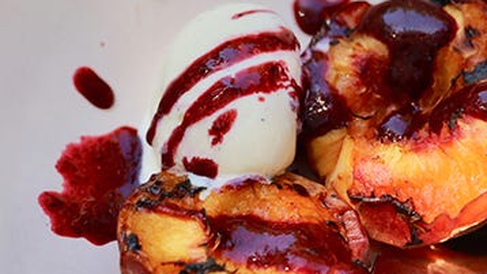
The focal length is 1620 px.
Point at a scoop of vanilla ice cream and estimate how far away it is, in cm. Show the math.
Pixel: (229, 96)
Endpoints: (203, 177), (257, 6)
Size in pixels = sqrt((257 - 203)**2 + (177 - 6)**2) = 179 px
Real size ~ 4.8 cm
Distance = focal length * real size / size in pixels = 1620 * 4.8 / 179 = 43.4 cm
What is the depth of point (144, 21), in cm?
47.5
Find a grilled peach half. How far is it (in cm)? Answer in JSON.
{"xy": [421, 116], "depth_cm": 43.0}
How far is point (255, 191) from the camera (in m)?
0.422
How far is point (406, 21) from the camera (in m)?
0.434
